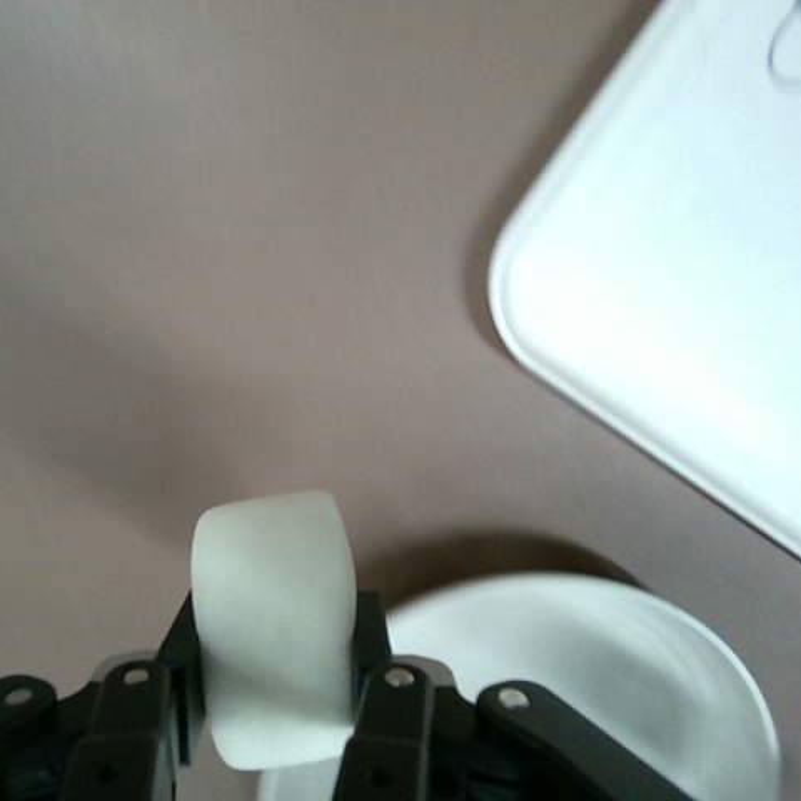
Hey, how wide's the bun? 1.3 in
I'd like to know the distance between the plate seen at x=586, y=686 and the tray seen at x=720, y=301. 5.9 in
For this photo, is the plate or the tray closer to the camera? the tray
